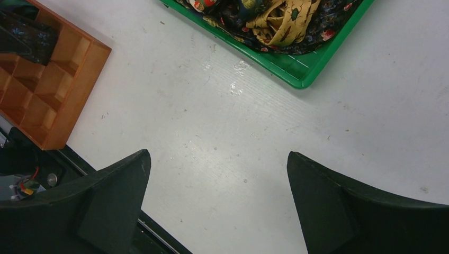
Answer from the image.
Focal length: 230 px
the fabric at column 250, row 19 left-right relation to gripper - right
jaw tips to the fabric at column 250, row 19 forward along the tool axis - 27 centimetres
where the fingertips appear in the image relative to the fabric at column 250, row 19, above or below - below
